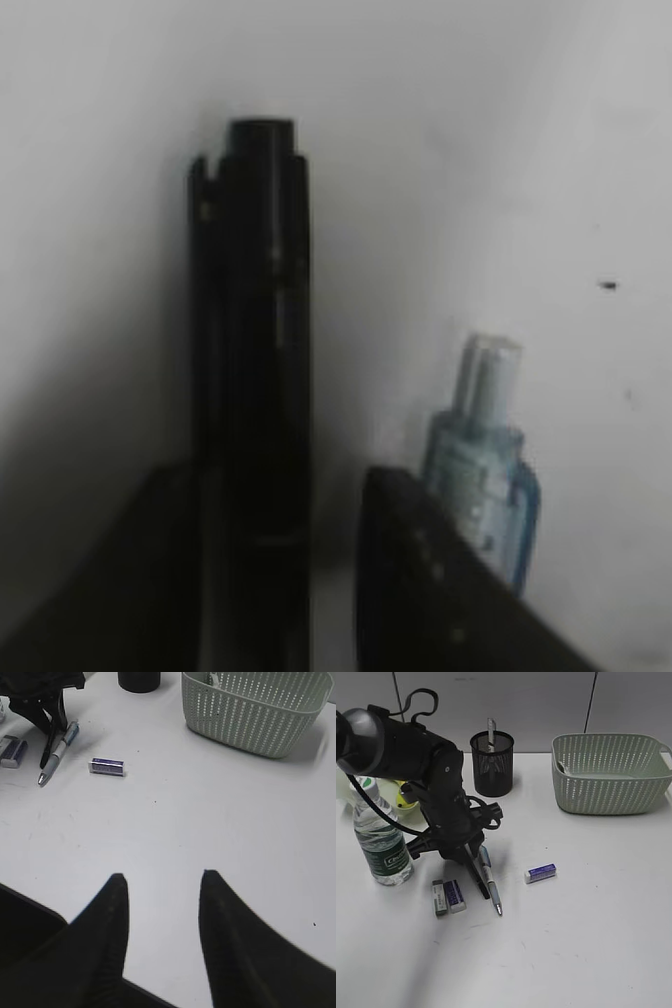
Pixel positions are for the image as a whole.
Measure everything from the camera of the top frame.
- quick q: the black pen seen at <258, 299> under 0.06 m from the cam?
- No
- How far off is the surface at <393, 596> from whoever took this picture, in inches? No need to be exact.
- 4 in
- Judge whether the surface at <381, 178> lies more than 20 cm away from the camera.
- No
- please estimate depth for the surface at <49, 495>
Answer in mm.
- 116 mm
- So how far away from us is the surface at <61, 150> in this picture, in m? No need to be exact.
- 0.11 m
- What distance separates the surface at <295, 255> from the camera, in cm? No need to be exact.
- 11 cm
